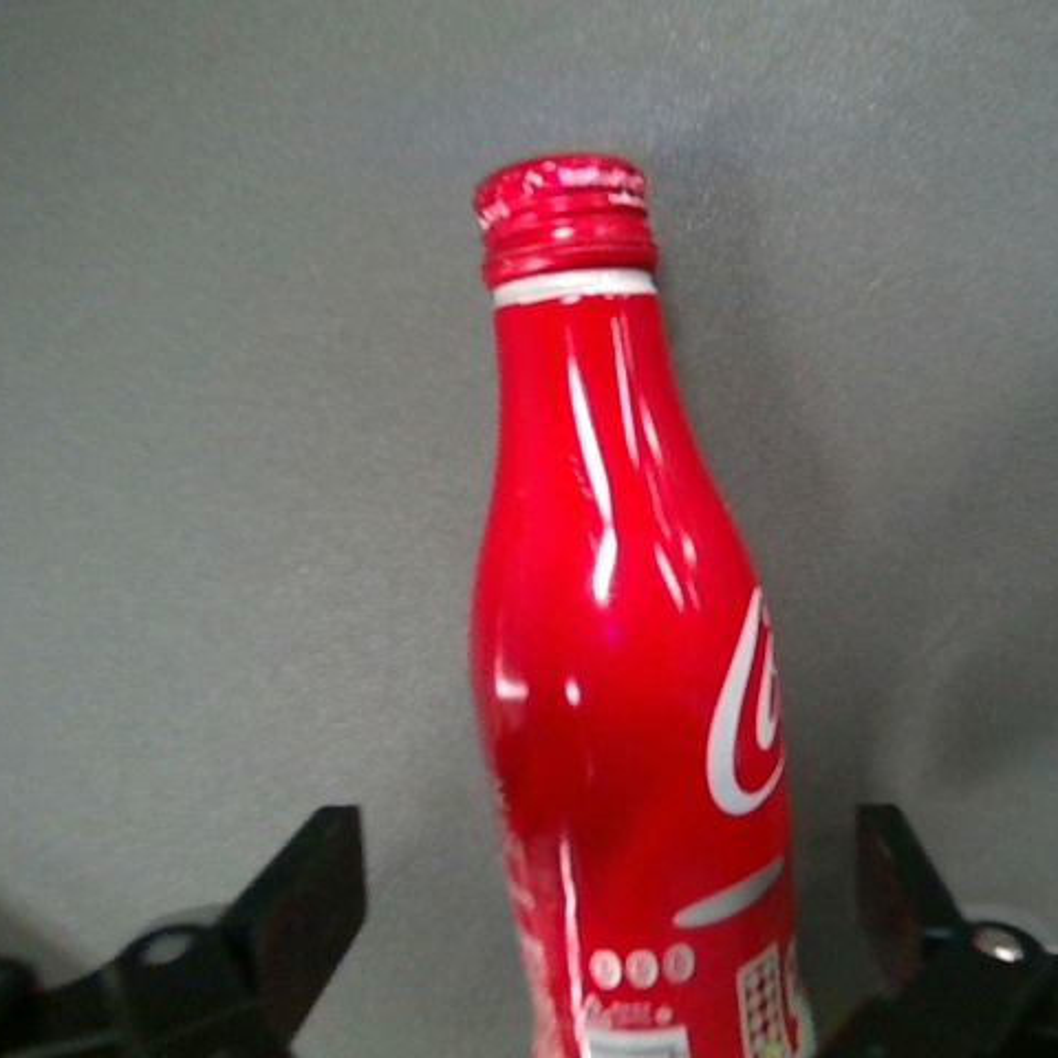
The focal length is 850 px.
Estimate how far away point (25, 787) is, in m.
0.19
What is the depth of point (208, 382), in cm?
17.0
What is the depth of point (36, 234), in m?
0.17
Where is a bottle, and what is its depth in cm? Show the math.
Pixel: (627, 693)
Edges: (472, 629), (762, 597)
Apparent size = √((762 − 472)² + (629 − 597)²) = 292 px
Actual size ≈ 4.6 cm
Depth = focal length × actual size / apparent size = 850 × 4.6 / 292 = 13.4 cm
